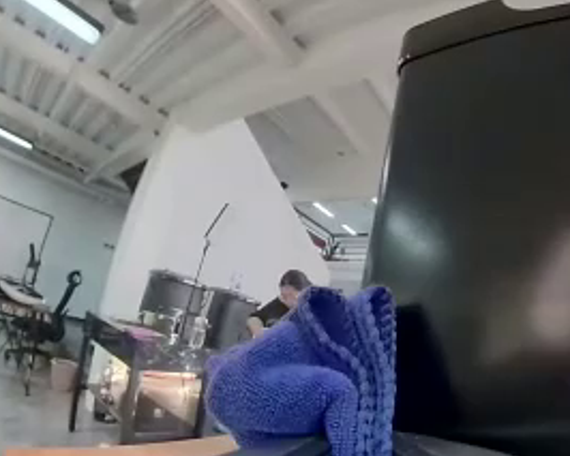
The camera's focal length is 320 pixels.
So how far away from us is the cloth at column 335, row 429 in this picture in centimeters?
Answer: 8.4 centimetres
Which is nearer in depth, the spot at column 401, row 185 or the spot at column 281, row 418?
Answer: the spot at column 281, row 418
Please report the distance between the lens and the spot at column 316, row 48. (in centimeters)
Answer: 211.8 centimetres
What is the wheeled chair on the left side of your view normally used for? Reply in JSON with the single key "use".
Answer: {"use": "sitting on"}
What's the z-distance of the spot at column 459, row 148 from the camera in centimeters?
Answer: 11.5 centimetres
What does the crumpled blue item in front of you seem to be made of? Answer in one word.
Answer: Fabric
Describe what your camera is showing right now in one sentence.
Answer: A crumpled blue cloth sits in front of a tall, shiny black object, with a person, tables and an office chair in a bright workshop-like room behind.
